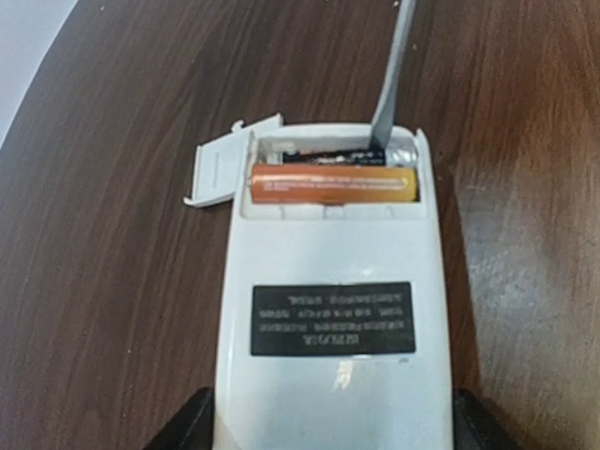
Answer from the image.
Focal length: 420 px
Input: What does the orange battery measure across? Reply in plain English.
Output: Just about 1.0 centimetres.
Input: How long is the orange battery physically? Reply in plain English.
Output: Roughly 4.3 centimetres at its longest.
Input: What distance separates the orange battery from the camera? Reply in plain English.
Output: The camera is 10.8 centimetres from the orange battery.
